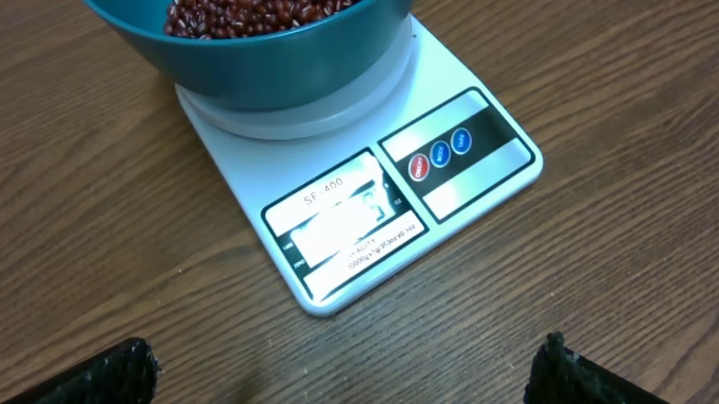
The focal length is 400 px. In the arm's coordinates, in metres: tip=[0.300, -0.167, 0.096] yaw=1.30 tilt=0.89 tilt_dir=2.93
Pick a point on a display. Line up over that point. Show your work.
Display: at (341, 227)
Where the gripper would land: (361, 383)
Offset right in the picture ≈ -0.009 m
Offset up in the picture ≈ 0.073 m
Picture right, in the arm's axes = (cos(yaw), sin(yaw)) = (cos(1.30), sin(1.30)) = (0.267, 0.964)
Picture up, in the arm's axes = (-sin(yaw), cos(yaw)) = (-0.964, 0.267)
Move = offset right · picture right + offset up · picture up = -0.009 · (0.267, 0.964) + 0.073 · (-0.964, 0.267) = (-0.073, 0.011) m
Target = tip + move = (0.300, -0.167) + (-0.073, 0.011) = (0.227, -0.156) m
Length of the move = √((-0.073)² + 0.011²) = 0.074 m
Lined up already (within 0.02 m)? 0.074 ≥ 0.02, so no
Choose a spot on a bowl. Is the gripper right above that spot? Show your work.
Bowl: at (275, 61)
Where the gripper would land: (361, 383)
Offset right in the picture ≈ -0.030 m
Offset up in the picture ≈ 0.111 m
Picture right, in the arm's axes = (cos(yaw), sin(yaw)) = (cos(1.30), sin(1.30)) = (0.267, 0.964)
Picture up, in the arm's axes = (-sin(yaw), cos(yaw)) = (-0.964, 0.267)
Move = offset right · picture right + offset up · picture up = -0.030 · (0.267, 0.964) + 0.111 · (-0.964, 0.267) = (-0.115, 0.001) m
Target = tip + move = (0.300, -0.167) + (-0.115, 0.001) = (0.185, -0.166) m
Length of the move = √((-0.115)² + 0.001²) = 0.115 m
Lined up (within 0.02 m)? 0.115 ≥ 0.02, so no
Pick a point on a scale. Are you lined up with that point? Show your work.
Scale: at (482, 184)
Where the gripper would land: (361, 383)
Offset right in the picture ≈ 0.064 m
Offset up in the picture ≈ 0.098 m
Picture right, in the arm's axes = (cos(yaw), sin(yaw)) = (cos(1.30), sin(1.30)) = (0.267, 0.964)
Picture up, in the arm's axes = (-sin(yaw), cos(yaw)) = (-0.964, 0.267)
Move = offset right · picture right + offset up · picture up = 0.064 · (0.267, 0.964) + 0.098 · (-0.964, 0.267) = (-0.077, 0.088) m
Target = tip + move = (0.300, -0.167) + (-0.077, 0.088) = (0.223, -0.079) m
Length of the move = √((-0.077)² + 0.088²) = 0.117 m
Lined up (within 0.02 m)? 0.117 ≥ 0.02, so no
